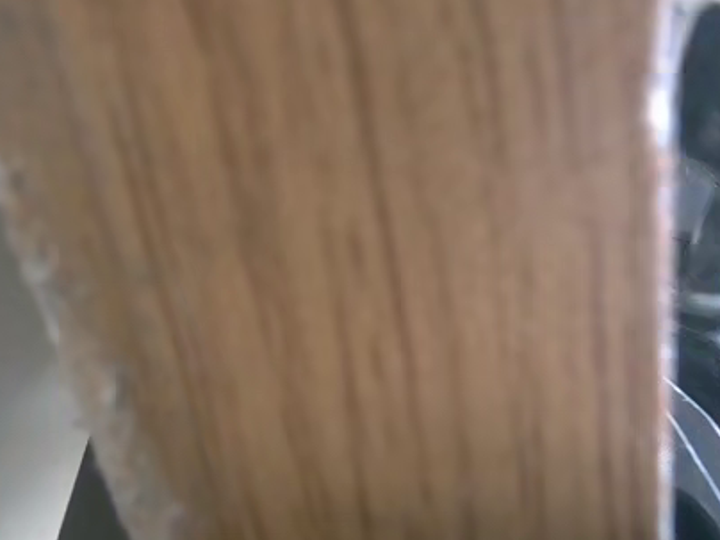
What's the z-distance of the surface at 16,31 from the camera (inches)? 1.6 inches
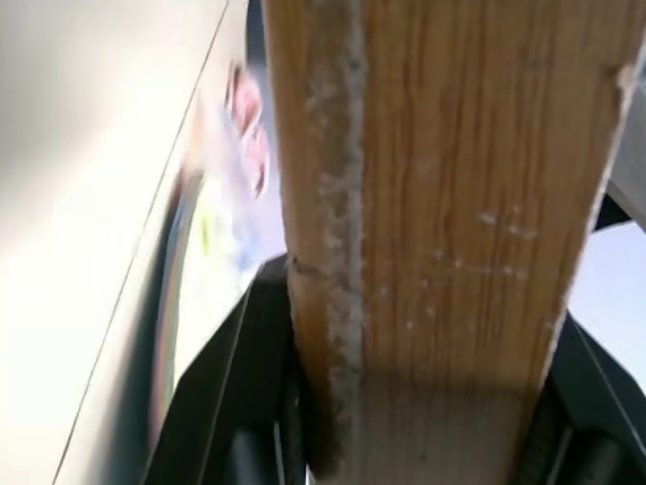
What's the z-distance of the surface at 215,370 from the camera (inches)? 2.5 inches
